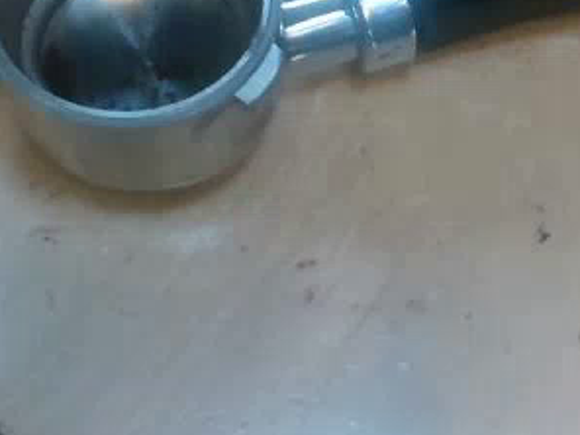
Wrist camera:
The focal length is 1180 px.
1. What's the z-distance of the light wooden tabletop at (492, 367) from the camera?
It's roughly 25.9 cm from the lens.
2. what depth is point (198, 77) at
Its depth is about 25.8 cm.
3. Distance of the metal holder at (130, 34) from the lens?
Close to 26.1 cm.
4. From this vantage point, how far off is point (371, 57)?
Looks like 26.9 cm.
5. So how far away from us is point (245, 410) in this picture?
Roughly 25.1 cm.
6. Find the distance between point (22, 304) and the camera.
I'd estimate 25.5 cm.
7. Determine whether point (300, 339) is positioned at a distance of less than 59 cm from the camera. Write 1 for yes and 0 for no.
1
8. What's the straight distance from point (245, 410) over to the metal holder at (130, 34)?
~8.5 cm
